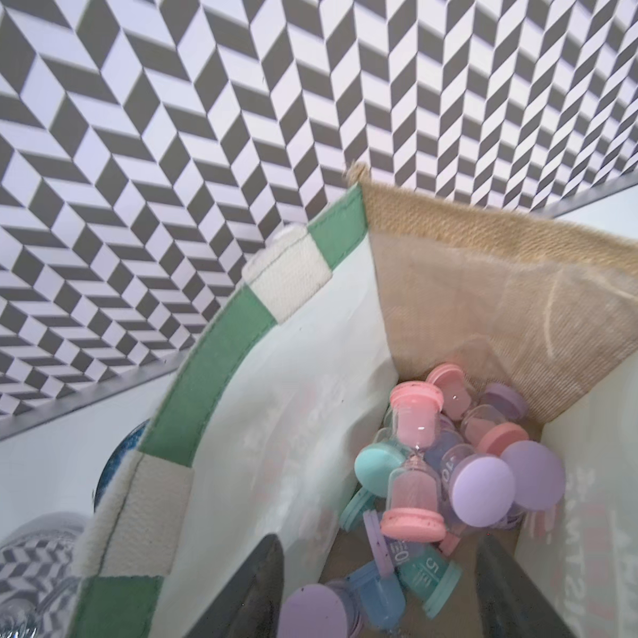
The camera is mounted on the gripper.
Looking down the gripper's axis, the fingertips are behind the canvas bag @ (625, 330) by 0.108 metres.
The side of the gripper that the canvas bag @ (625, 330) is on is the right.
